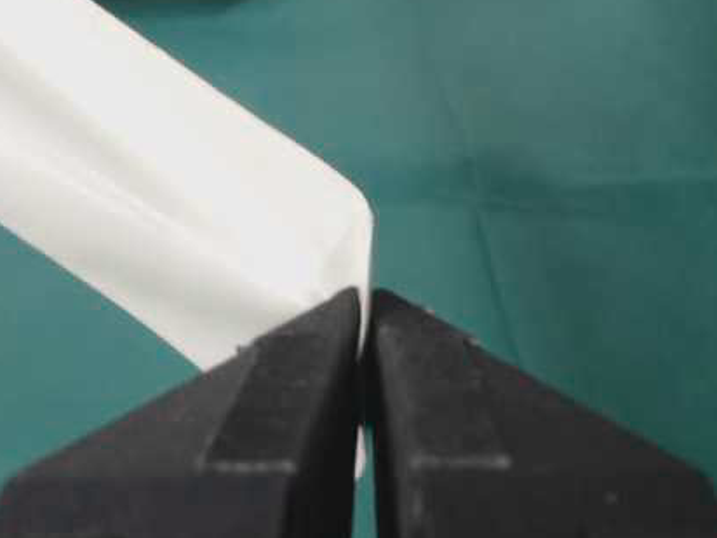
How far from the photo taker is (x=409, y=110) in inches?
15.91

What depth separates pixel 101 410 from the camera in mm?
301

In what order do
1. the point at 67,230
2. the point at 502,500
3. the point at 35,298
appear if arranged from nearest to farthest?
the point at 502,500
the point at 67,230
the point at 35,298

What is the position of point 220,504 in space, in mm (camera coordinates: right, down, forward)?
(-10, 17, 83)

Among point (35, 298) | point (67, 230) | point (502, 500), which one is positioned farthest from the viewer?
point (35, 298)

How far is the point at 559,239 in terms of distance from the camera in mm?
360

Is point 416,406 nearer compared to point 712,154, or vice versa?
point 416,406

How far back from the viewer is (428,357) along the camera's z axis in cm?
12.3

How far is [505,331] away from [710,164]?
109 millimetres

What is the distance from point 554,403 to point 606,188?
278 mm

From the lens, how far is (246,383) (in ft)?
0.369

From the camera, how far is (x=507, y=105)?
406 mm

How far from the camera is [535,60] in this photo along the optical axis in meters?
0.427

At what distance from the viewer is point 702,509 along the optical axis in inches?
3.17

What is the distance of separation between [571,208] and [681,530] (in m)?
0.296

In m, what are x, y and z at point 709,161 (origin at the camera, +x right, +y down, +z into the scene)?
(0.121, -0.037, 0.388)

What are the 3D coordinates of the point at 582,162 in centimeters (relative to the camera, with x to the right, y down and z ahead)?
(7.6, -3.6, 38.5)

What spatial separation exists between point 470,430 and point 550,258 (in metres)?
0.262

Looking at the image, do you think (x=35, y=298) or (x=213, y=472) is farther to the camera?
(x=35, y=298)

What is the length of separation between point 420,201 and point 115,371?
0.388ft

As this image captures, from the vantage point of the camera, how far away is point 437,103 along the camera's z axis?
16.00 inches

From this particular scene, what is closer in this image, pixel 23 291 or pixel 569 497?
pixel 569 497

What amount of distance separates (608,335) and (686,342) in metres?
0.023
